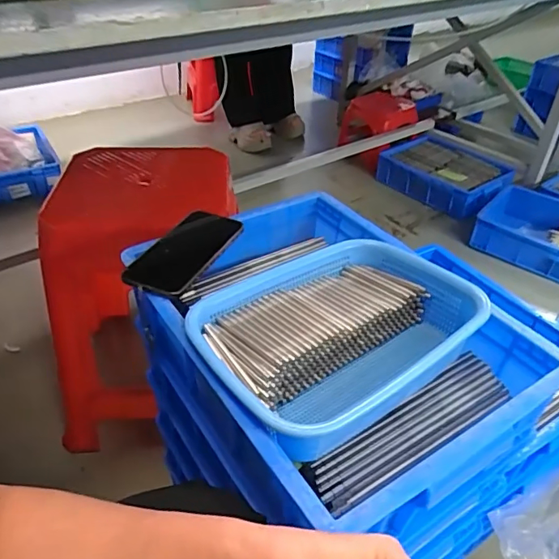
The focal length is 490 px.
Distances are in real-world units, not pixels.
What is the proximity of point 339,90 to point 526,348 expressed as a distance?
7.584 feet

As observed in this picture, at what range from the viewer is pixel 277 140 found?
208.7 cm

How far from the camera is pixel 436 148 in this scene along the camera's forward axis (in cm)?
192.5

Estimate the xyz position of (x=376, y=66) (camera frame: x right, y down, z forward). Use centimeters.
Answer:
(46.0, -101.4, 238.2)

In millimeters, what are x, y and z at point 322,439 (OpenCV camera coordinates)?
(38, 143, 436)

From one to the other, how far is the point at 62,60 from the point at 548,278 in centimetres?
134.8

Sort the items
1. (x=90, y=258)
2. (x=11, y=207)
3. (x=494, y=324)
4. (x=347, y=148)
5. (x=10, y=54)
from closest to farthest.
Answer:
1. (x=10, y=54)
2. (x=494, y=324)
3. (x=90, y=258)
4. (x=11, y=207)
5. (x=347, y=148)

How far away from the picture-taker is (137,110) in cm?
210.5

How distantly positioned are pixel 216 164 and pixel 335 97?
1.968 meters

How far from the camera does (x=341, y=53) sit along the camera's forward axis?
2.380 metres

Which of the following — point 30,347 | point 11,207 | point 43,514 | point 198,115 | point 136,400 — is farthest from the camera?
point 198,115

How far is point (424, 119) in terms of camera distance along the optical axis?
1.999 m

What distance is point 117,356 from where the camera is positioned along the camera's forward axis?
124.8 centimetres

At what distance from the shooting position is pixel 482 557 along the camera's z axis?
802 millimetres

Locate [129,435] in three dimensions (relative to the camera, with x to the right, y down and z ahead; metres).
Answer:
(-0.289, 0.300, 0.936)

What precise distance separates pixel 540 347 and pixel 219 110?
6.357 feet

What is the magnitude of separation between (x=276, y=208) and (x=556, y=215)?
1282mm

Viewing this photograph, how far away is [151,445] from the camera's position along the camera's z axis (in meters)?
0.945

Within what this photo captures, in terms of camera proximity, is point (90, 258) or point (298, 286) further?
point (90, 258)

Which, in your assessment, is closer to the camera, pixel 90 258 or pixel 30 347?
pixel 90 258

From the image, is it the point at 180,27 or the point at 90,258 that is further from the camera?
the point at 90,258

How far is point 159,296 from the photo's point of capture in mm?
517

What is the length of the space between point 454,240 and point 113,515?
1513 mm
